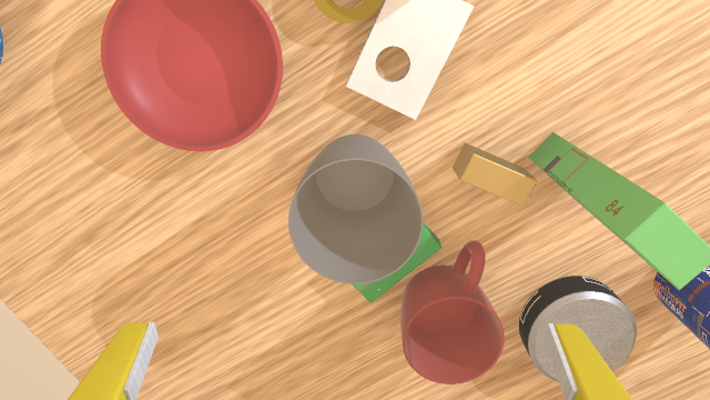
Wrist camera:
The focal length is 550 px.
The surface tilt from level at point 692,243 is 0 deg.
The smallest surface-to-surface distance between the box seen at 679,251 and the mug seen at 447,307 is 68 millimeters.
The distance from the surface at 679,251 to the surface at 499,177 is 137 millimeters.
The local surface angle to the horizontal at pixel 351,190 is 0 deg.
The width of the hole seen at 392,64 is 24 millimeters.
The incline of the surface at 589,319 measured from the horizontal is 0 deg.
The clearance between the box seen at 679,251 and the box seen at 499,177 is 8 millimeters.
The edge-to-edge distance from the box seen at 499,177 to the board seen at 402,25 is 43 millimeters.
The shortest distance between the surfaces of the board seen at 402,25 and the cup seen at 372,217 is 25 millimeters.
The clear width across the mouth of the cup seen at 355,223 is 77 millimeters.
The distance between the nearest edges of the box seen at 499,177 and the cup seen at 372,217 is 39 millimeters.
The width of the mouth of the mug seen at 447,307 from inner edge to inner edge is 70 millimeters.
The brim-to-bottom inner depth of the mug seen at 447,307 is 59 millimeters.
